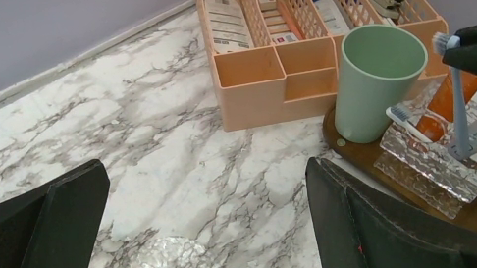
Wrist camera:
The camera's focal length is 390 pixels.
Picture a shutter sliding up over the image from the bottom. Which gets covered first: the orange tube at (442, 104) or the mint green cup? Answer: the orange tube
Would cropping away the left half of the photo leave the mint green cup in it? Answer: yes
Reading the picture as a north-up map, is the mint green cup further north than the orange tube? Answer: yes
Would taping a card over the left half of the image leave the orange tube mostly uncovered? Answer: yes
